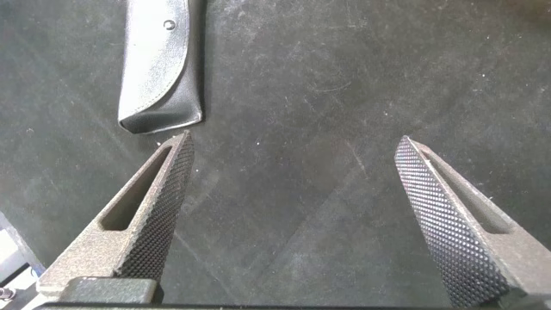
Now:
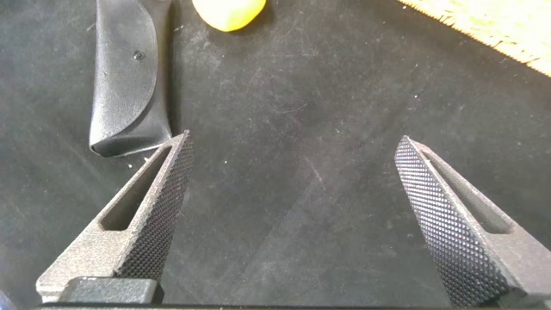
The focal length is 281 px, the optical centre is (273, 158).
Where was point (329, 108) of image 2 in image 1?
[376, 87]
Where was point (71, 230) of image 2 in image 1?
[101, 206]
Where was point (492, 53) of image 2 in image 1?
out of view
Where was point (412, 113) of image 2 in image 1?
[478, 95]
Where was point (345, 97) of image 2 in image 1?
[396, 75]
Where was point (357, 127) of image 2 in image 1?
[409, 110]
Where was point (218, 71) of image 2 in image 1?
[253, 45]
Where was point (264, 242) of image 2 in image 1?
[297, 232]
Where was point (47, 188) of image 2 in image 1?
[79, 163]
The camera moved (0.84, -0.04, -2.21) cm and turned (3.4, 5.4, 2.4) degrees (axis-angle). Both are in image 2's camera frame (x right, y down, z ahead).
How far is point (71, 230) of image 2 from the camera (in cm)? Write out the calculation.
In image 1: (101, 206)
Lens distortion: small
Corrected for the turn = (101, 206) rotated by (-3.4, -5.4, -2.4) degrees = (62, 236)
Shift in x = 62 - 71 = -9 px, too small to triangulate
Estimated depth ~ 27.3 cm
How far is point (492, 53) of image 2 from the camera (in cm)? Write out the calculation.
In image 1: out of view, so can't triangulate
Estimated depth ~ 24.6 cm
